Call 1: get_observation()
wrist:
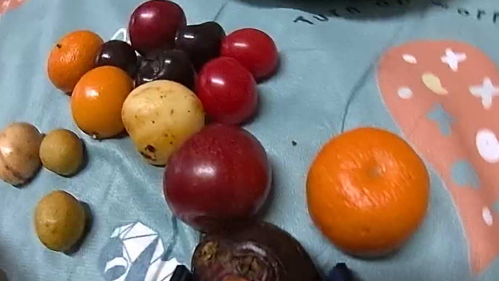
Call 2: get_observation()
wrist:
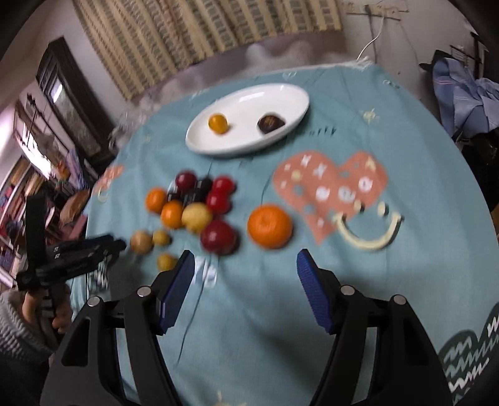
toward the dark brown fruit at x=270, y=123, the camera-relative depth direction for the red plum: farther
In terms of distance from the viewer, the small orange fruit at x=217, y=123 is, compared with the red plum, farther.
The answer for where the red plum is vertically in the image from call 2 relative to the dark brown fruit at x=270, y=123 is down.
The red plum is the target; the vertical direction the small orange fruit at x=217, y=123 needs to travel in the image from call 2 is down.
